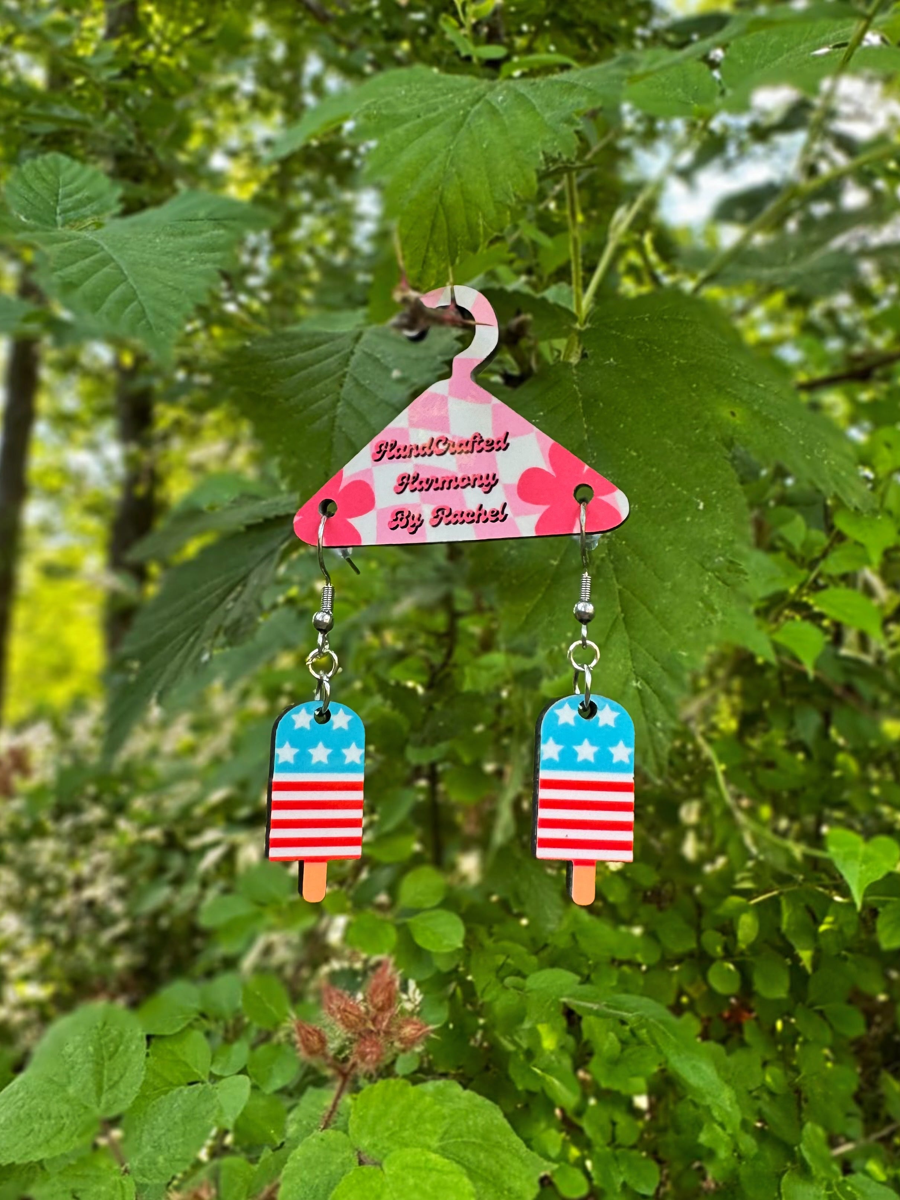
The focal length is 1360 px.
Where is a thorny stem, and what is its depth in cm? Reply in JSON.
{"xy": [631, 215], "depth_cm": 25.3}
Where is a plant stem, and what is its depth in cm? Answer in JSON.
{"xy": [575, 244], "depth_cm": 23.4}
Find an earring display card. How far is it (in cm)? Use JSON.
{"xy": [460, 467], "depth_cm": 21.0}
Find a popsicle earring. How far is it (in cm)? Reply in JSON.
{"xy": [583, 766], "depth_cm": 20.7}
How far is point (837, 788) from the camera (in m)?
0.287
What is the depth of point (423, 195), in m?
0.211
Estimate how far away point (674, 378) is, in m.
0.220
